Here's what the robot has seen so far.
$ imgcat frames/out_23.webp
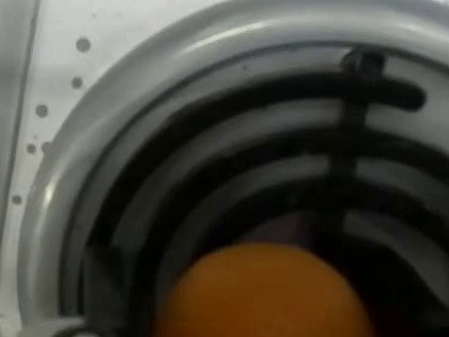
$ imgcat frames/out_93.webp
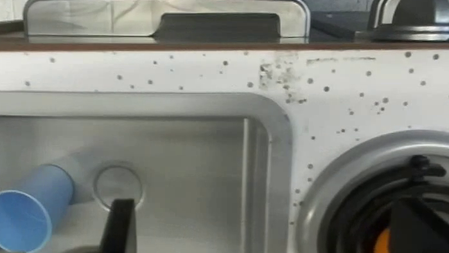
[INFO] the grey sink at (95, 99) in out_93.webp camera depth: 27.6 cm
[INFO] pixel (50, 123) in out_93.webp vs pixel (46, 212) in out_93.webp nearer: pixel (46, 212) in out_93.webp
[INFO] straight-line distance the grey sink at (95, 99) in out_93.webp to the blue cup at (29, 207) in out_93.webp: 10.8 cm
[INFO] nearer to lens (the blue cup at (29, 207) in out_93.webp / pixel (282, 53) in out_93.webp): pixel (282, 53) in out_93.webp
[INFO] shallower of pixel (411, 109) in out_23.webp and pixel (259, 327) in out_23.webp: pixel (259, 327) in out_23.webp
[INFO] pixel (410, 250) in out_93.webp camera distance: 15.0 cm
